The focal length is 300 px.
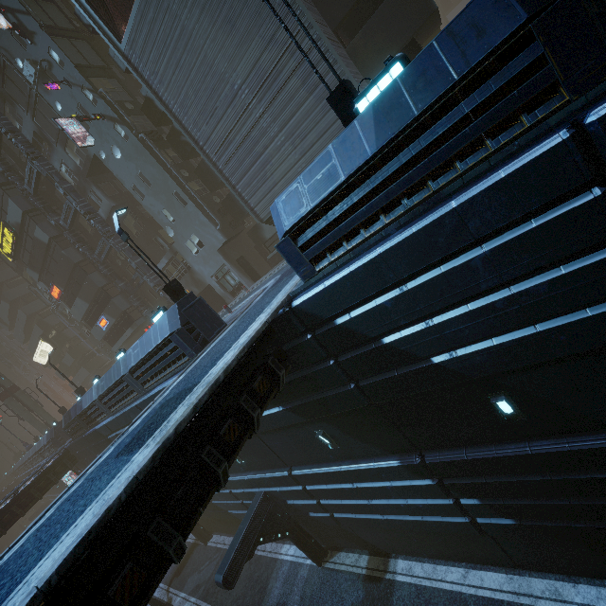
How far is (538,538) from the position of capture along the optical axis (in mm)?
8570

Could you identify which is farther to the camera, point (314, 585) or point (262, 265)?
point (262, 265)

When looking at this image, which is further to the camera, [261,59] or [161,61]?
[161,61]

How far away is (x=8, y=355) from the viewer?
63.2 meters

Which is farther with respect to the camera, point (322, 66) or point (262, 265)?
point (262, 265)

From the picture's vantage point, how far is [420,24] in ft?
46.5

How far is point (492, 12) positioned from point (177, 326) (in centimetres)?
1141

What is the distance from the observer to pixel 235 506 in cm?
1736

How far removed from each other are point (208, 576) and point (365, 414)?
65.3ft

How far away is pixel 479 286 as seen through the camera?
552 centimetres

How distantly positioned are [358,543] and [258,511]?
15.9 ft

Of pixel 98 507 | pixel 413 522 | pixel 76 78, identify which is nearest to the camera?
pixel 98 507

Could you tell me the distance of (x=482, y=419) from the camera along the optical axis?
24.2 feet

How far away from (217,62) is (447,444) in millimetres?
19812

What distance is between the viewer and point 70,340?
1871 inches

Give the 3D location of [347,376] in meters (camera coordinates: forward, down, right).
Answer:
(8.26, 2.00, 1.23)

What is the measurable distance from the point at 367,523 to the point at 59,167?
3495 cm

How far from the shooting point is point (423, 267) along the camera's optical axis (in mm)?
5754

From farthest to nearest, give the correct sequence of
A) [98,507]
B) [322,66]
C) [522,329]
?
[322,66] → [522,329] → [98,507]

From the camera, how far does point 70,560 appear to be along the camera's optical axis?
3.44 metres

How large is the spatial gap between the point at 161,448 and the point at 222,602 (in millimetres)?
19917

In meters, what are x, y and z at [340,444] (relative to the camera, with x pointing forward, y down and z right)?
(10.32, 4.82, 1.27)

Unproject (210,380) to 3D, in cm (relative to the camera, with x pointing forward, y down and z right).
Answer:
(602, 153, -184)
